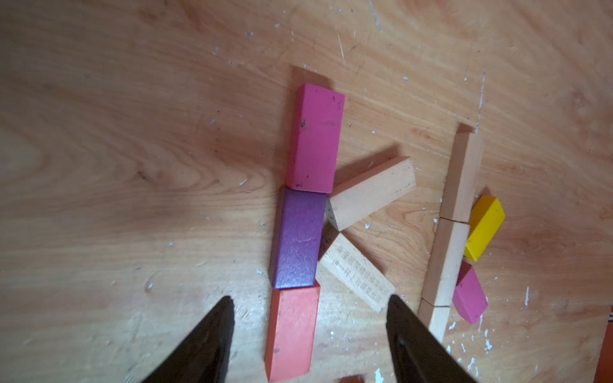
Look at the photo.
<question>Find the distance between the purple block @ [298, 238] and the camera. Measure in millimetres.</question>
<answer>Approx. 137 mm</answer>
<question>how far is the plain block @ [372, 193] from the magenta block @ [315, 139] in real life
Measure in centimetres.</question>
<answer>Approx. 5.7 cm</answer>
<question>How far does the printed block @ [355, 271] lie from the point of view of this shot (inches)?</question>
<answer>Approx. 6.2 in</answer>
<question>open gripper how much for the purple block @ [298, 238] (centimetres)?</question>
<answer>Approx. 3.0 cm</answer>
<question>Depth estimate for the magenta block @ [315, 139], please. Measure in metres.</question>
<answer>Approx. 0.134 m</answer>
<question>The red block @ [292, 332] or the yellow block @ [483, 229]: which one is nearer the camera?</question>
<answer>The red block</answer>
